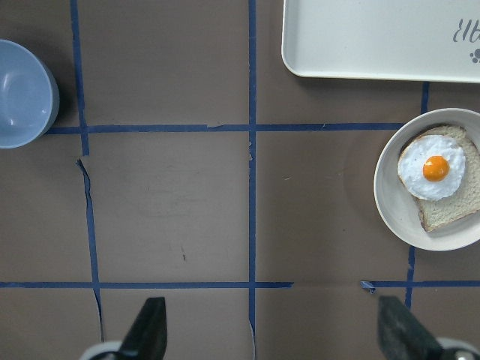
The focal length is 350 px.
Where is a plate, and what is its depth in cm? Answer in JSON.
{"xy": [397, 208], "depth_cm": 50.2}
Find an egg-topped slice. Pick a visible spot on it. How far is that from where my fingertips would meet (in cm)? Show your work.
Where the fingertips would meet: at (268, 305), depth ≈ 16.0 cm
Egg-topped slice: at (430, 169), depth ≈ 46.6 cm
Forward = object depth - fingertip depth = 46.6 - 16.0 = 30.6 cm
Right of the fingertips ≈ 24.0 cm
Down from the fingertips ≈ -7.2 cm
Total distance = √(forward² + right² + down²) = √(30.6² + 24.0² + (-7.2)²) = 39.5 cm
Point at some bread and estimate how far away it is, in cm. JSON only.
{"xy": [440, 213], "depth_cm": 49.2}
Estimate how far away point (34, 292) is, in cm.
53.5
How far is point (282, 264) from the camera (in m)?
0.525
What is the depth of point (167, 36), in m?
0.470
